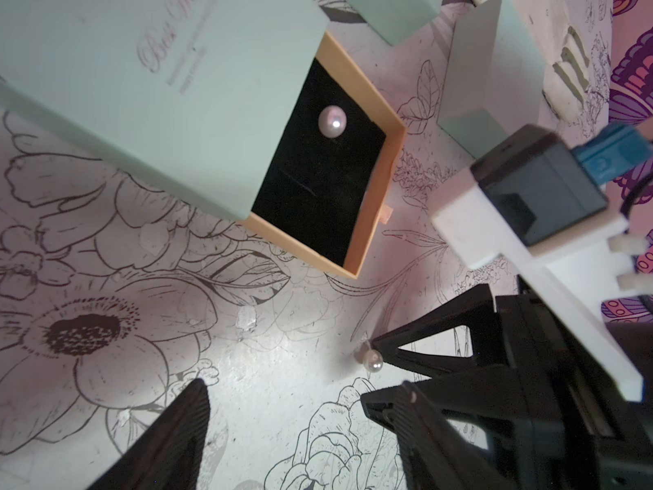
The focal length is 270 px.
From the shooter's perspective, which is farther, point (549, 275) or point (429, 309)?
point (429, 309)

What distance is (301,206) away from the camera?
135 mm

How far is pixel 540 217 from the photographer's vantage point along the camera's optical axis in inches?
4.04

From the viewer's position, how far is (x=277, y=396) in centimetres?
15.5

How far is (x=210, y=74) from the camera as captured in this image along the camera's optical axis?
9.1 cm

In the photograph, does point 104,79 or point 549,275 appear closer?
point 104,79

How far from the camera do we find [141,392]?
0.114 meters

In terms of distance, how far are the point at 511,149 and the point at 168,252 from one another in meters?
0.144

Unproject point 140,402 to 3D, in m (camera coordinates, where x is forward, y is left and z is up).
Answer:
(0.114, 0.082, -0.064)

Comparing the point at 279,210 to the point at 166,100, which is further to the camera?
the point at 279,210

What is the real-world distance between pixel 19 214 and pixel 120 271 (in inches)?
1.44

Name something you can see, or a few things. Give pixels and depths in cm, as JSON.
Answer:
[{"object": "jewelry box", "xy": [138, 84], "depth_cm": 7.9}]

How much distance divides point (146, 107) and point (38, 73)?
0.025 metres

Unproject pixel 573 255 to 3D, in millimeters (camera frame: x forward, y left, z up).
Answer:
(105, -86, -3)

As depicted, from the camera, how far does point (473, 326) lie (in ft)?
0.571

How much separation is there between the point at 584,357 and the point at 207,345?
0.170 meters

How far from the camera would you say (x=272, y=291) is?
0.494ft

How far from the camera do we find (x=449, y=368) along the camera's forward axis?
190 mm
